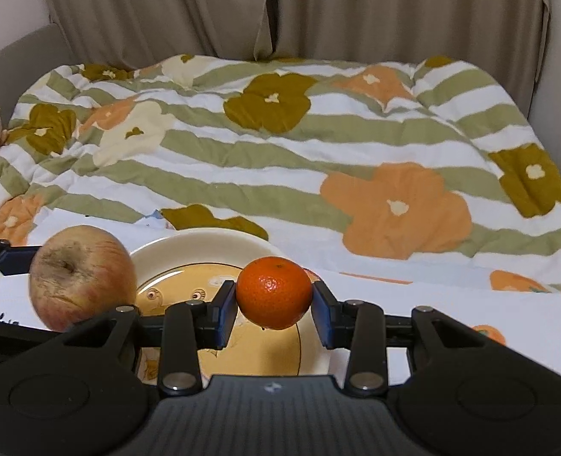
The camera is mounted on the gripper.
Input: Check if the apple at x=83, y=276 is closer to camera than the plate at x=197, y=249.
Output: yes
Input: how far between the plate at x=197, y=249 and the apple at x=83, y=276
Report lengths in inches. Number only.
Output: 5.1
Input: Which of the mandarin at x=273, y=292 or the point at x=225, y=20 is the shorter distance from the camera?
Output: mandarin at x=273, y=292
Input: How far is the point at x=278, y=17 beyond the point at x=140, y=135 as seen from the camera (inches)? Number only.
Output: 5.6
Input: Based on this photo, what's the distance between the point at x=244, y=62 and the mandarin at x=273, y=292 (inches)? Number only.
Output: 39.2
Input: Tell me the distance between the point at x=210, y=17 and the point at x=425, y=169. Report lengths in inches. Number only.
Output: 36.2
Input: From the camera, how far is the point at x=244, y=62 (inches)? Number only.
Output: 37.0
